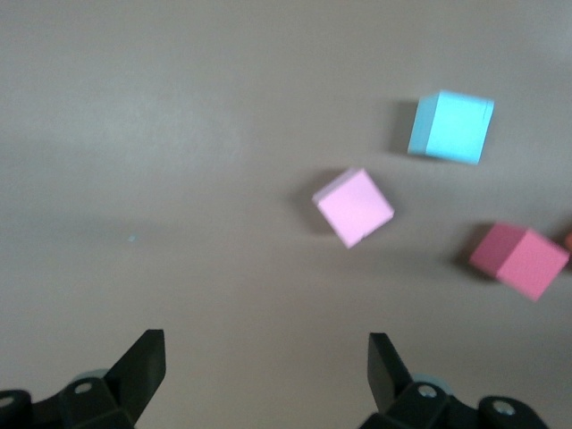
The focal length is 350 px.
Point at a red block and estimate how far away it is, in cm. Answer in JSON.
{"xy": [519, 260], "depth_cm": 38.5}
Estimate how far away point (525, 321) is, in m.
0.46
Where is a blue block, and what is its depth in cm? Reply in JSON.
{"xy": [451, 126], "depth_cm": 35.9}
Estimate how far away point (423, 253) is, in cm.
44.5
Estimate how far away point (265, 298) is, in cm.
45.2
